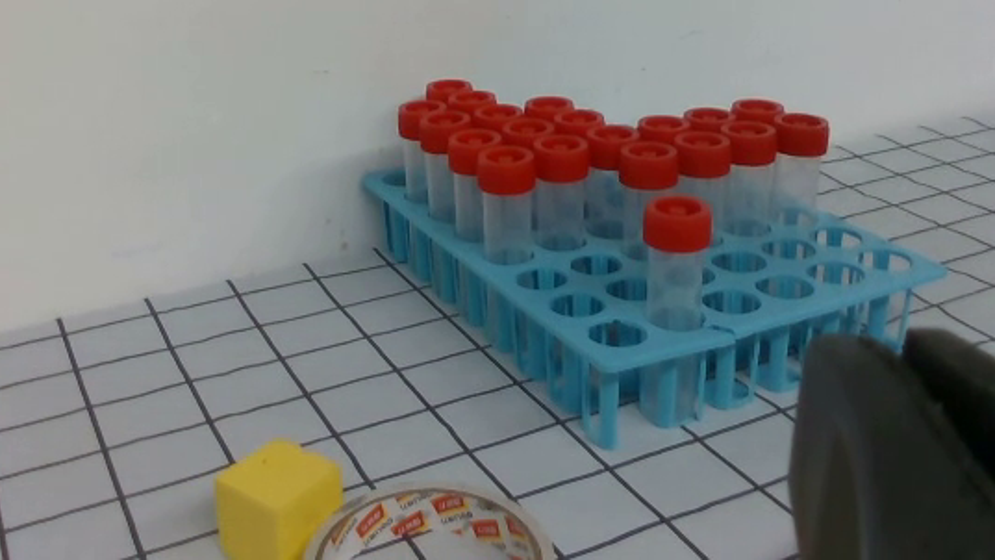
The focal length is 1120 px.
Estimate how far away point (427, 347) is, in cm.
59.6
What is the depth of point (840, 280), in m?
0.58
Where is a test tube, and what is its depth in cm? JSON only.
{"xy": [562, 156], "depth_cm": 57.1}
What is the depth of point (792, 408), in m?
0.53
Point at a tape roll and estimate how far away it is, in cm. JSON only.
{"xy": [464, 521], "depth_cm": 44.8}
